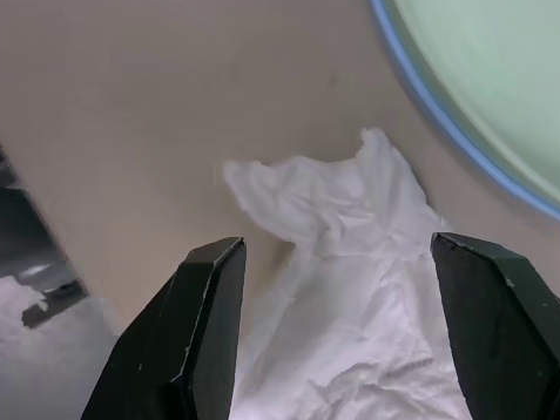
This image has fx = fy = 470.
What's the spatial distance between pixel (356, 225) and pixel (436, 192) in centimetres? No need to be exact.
3
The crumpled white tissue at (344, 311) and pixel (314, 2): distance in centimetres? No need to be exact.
10
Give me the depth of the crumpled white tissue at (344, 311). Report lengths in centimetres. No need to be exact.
13
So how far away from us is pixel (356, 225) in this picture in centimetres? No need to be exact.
14
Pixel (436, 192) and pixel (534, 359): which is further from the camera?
pixel (436, 192)
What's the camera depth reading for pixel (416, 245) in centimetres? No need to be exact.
14
